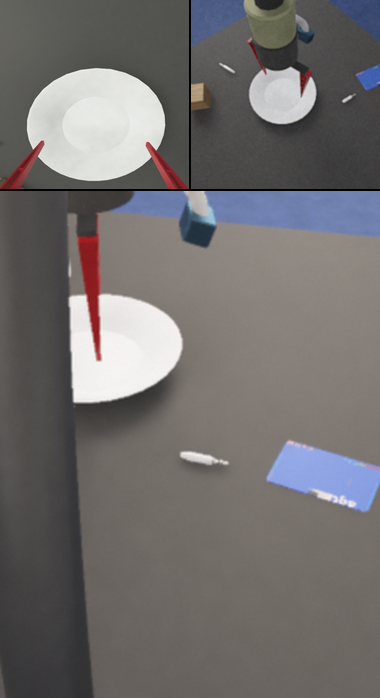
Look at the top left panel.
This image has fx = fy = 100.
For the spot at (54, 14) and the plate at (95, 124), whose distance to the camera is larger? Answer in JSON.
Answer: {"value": "plate at (95, 124)"}
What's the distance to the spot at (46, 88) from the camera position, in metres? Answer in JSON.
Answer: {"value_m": 0.106}
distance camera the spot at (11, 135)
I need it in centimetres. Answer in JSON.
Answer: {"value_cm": 15.3}
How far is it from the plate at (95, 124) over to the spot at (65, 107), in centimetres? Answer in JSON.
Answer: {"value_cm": 4.9}
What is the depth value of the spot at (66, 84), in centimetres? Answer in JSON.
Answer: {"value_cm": 10.9}
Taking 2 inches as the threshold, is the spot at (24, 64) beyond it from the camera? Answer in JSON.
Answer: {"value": true}
